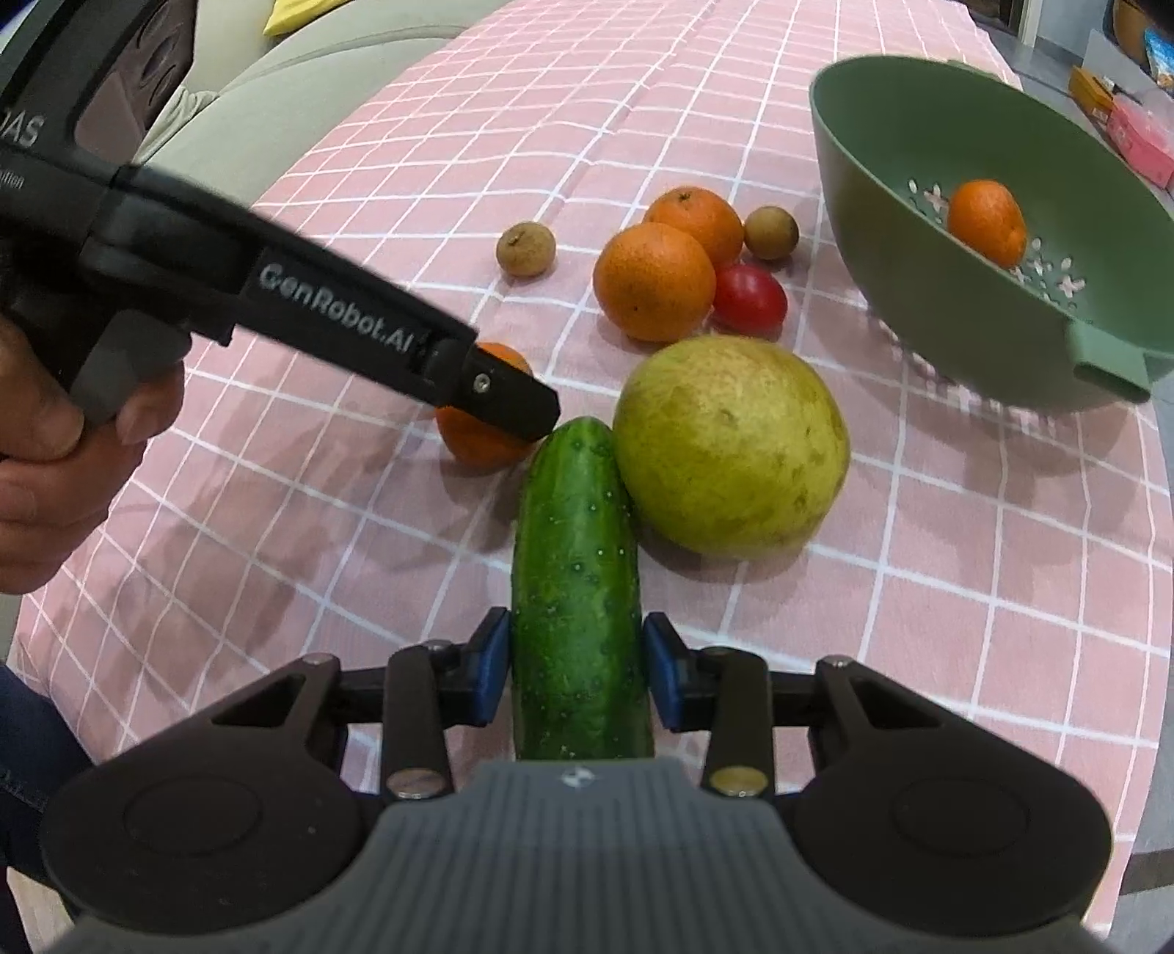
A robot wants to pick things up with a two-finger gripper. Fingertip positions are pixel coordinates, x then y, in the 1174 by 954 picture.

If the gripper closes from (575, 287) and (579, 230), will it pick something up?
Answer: No

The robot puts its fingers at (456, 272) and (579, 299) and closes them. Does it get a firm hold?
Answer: No

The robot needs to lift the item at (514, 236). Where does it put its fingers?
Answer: [[472, 267], [591, 257]]

